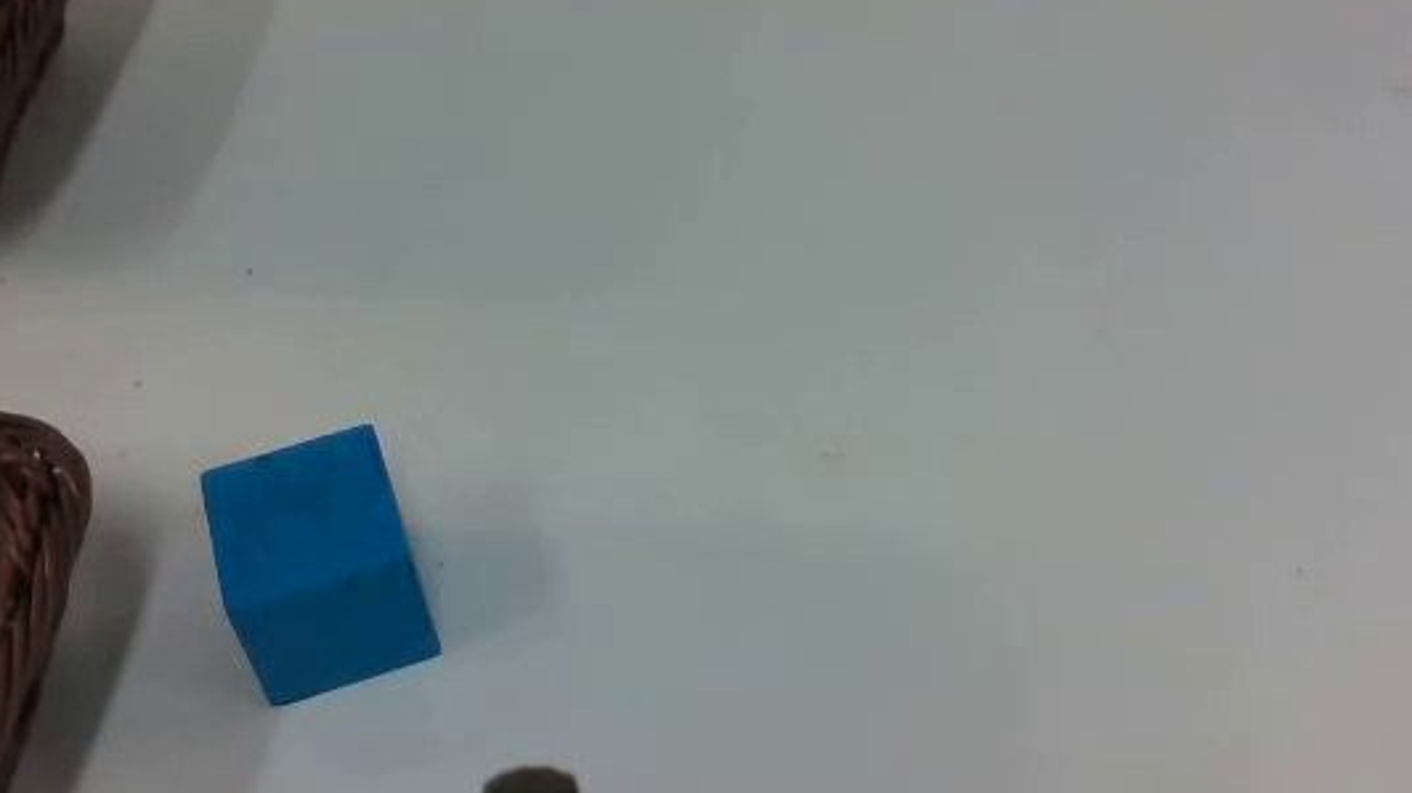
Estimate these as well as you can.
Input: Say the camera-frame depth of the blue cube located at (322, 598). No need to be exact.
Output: 16 inches
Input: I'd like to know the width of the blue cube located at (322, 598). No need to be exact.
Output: 2 inches
